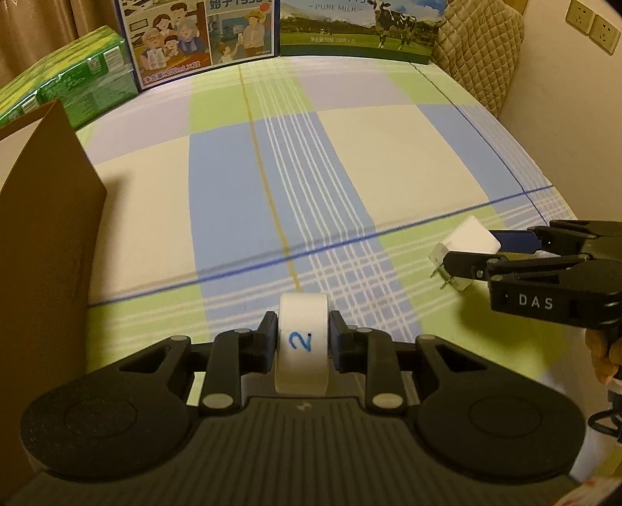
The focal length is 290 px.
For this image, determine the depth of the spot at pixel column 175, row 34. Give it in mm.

291 millimeters

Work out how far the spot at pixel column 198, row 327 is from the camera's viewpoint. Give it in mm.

188 millimeters

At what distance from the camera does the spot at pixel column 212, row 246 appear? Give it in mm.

220 millimeters

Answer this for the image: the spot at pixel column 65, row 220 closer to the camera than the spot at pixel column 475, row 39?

yes

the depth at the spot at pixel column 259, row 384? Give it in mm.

166 millimeters

